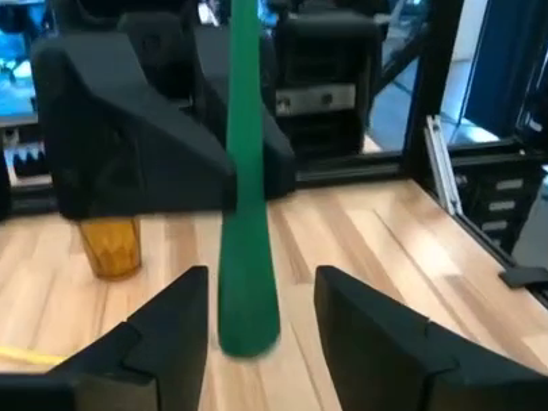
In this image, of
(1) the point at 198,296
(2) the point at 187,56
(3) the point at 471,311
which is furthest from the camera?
(3) the point at 471,311

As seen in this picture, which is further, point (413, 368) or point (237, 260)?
point (237, 260)

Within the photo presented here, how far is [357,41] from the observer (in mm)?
179

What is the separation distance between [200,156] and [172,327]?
39 mm

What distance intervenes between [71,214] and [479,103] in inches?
134.06

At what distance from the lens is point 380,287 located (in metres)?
0.524

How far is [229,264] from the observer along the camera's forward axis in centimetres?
10.3

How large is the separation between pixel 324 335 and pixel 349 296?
0.016m

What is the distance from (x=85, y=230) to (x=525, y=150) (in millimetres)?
721

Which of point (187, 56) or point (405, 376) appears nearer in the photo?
point (405, 376)

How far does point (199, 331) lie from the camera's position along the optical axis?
86mm

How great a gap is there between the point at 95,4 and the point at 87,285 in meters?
0.417

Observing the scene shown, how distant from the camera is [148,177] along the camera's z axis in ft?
0.367

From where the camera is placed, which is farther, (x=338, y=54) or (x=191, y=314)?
(x=338, y=54)

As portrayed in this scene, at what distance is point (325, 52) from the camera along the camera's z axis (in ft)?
0.584

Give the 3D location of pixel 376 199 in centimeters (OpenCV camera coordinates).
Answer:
(15.5, -0.9, 69.3)

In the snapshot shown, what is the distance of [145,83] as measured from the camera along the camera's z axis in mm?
123

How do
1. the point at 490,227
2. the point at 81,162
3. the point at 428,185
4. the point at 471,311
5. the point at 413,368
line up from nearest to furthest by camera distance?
the point at 413,368
the point at 81,162
the point at 471,311
the point at 428,185
the point at 490,227

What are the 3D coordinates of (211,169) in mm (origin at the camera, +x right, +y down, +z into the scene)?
(-13, -8, 93)

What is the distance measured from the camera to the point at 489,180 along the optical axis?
780 mm

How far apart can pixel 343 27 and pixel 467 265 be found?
0.461 metres

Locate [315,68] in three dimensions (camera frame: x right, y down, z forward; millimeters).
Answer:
(16, -55, 180)

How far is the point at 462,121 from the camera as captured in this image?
333.7 centimetres
